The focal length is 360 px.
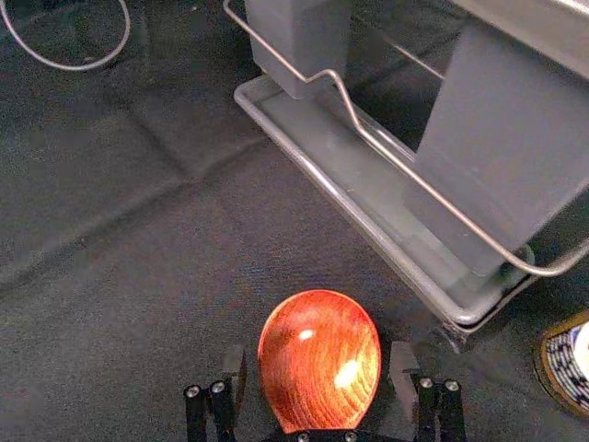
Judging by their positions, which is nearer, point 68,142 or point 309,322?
point 309,322

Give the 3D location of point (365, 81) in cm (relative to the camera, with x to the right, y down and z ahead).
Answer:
(6.0, -11.8, 30.4)

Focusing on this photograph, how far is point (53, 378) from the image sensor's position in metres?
0.200

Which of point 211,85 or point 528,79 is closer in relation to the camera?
point 528,79

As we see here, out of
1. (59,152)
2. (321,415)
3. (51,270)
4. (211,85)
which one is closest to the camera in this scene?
(321,415)

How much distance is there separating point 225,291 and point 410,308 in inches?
4.35

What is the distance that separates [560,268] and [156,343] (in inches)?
7.86

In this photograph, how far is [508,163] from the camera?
0.128m

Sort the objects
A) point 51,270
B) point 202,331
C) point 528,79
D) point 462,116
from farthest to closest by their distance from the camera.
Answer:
point 51,270 > point 202,331 > point 462,116 > point 528,79

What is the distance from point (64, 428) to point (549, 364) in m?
0.251

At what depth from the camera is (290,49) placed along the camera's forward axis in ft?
0.691

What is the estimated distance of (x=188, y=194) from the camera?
0.837ft

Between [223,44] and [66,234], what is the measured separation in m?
0.213

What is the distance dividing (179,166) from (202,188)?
0.028 meters

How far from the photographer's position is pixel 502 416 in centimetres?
18.5

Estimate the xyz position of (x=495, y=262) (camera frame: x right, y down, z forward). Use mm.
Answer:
(90, 18, 161)

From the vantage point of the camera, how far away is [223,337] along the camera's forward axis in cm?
20.8

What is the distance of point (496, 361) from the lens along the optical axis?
7.80 inches

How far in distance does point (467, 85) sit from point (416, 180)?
4.8 centimetres

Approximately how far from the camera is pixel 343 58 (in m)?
0.228

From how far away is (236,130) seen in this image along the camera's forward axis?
0.928 feet

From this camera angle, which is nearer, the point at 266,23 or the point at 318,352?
the point at 318,352

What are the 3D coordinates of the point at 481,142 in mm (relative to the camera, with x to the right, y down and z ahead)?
(70, -30, 133)
